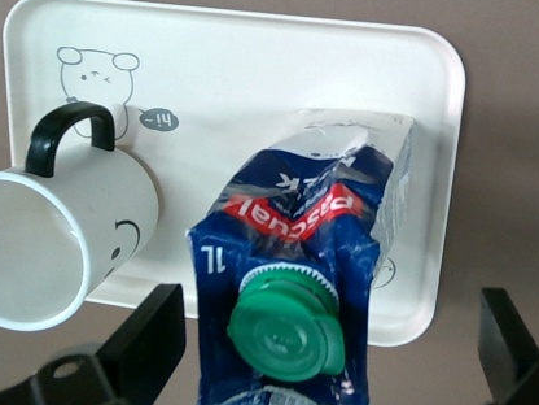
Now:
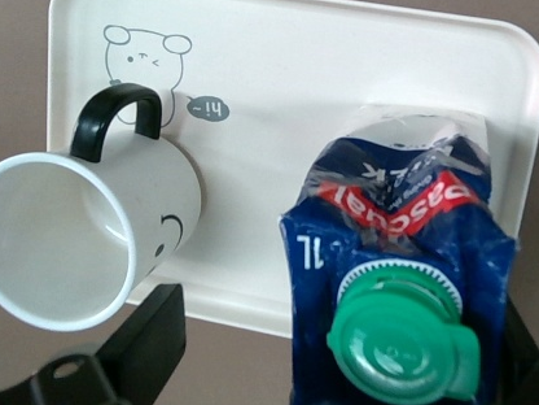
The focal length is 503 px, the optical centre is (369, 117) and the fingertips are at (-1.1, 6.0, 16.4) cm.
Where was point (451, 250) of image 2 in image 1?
[328, 254]
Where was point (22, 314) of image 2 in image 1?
out of view
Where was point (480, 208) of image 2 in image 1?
[354, 217]
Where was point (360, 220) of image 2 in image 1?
[263, 228]
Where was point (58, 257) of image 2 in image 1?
[24, 265]
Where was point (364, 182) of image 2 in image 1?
[277, 192]
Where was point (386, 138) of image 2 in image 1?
[305, 148]
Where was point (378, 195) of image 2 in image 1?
[286, 203]
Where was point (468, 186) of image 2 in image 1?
[356, 195]
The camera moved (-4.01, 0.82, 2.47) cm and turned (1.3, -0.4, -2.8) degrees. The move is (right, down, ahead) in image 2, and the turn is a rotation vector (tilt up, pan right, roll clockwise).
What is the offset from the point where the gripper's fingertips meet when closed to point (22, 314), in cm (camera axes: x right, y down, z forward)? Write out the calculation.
In image 1: out of view, so can't triangulate
Depth ≈ 26.5 cm
Right of the camera ≈ -18.5 cm
Down from the camera ≈ 10.5 cm
Offset = (right, down, depth) − fingertips = (-18.5, 10.5, 26.5) − (-1.1, 6.0, 16.4) = (-17.4, 4.5, 10.1) cm
Between the fingers? no
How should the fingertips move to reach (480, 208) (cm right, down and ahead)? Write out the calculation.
In image 1: (354, 217)
Lens distortion: small
With the camera's turn undone = (354, 217) rotated by (-1.3, 0.4, 2.8) degrees = (352, 228)
Shift in x = 352 − 480 = -128 px
Pixels from centre = 352 − 369 = -17 px
Depth = (focal length × move right − pixels from centre × move ahead) ÷ shift = (503 × (-4.01) − (-17) × 2.47) ÷ (-128) = (-2017.03 − (-41.99)) ÷ (-128) = -1975.04 ÷ (-128) = 15.4 cm
Right of the camera = (x − centre x) × depth ÷ focal length = (480 − 369) × 15.4 ÷ 503 = 3.4 cm
Down from the camera = (y − centre y) × depth ÷ focal length = (208 − 117) × 15.4 ÷ 503 = 2.8 cm
Offset = (right, down, depth) − fingertips = (3.4, 2.8, 15.4) − (-1.1, 6.0, 16.4) = (4.5, -3.2, -1.0) cm
Between the fingers? no
